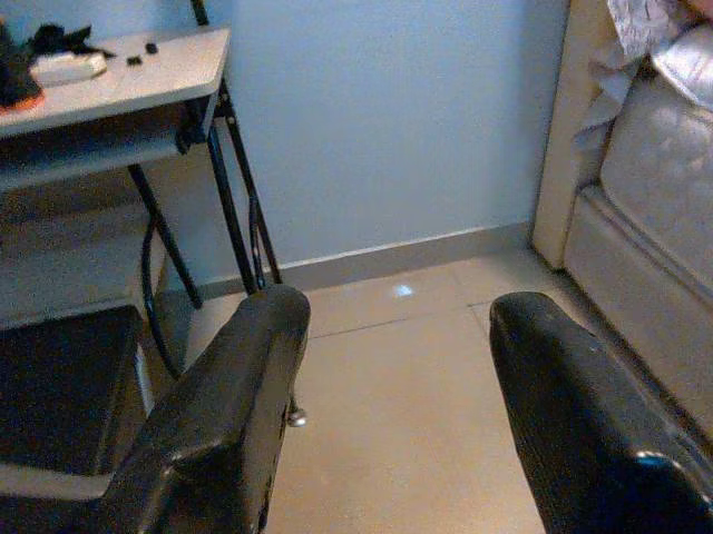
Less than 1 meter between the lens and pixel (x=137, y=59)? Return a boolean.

True

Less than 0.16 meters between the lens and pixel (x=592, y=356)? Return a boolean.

True

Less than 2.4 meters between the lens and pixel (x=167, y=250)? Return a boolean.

True

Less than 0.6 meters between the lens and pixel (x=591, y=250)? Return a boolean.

False

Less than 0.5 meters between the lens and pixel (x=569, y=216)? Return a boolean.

False

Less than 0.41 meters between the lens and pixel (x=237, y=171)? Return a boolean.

False

